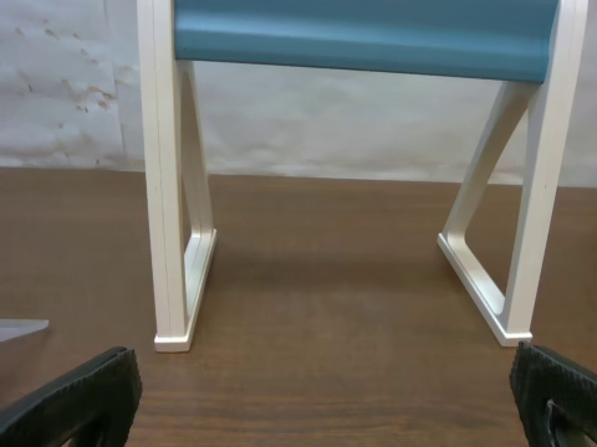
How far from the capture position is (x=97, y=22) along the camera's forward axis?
0.536 meters

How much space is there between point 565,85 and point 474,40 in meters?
0.071

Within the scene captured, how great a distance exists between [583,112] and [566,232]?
0.225 metres

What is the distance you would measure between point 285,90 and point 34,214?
0.351 metres

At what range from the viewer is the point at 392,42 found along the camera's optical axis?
0.271 meters

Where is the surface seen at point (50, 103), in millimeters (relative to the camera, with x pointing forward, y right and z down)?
(578, -336, -163)

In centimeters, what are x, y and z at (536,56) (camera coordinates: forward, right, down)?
(27.1, 16.5, -11.6)

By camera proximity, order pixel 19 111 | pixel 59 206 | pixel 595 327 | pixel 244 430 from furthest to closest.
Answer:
pixel 19 111
pixel 59 206
pixel 595 327
pixel 244 430

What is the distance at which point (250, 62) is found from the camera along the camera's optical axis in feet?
0.905

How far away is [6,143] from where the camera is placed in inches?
23.65

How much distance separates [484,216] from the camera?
0.540 meters

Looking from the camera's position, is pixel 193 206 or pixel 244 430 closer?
pixel 244 430

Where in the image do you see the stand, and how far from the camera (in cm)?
(366,34), 27.1 cm

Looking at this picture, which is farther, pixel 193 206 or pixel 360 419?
pixel 193 206

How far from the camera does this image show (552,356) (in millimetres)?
83

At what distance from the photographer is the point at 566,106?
0.273 m

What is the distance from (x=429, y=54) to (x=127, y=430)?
0.898 feet

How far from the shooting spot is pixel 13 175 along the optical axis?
591 mm
